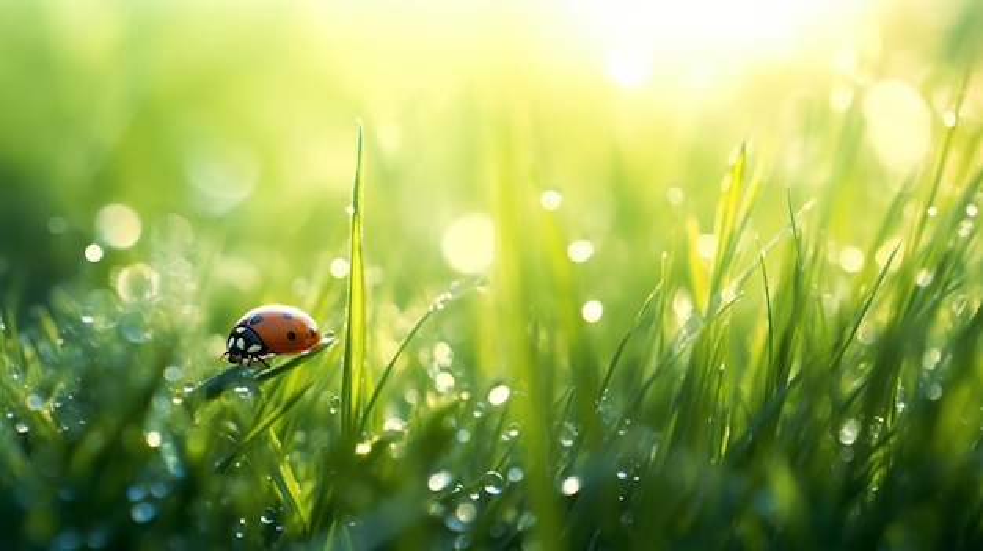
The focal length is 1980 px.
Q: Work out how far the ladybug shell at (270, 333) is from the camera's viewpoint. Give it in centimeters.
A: 15.9
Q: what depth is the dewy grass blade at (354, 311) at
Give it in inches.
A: 5.5
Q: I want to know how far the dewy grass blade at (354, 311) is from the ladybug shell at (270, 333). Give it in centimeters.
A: 2.0
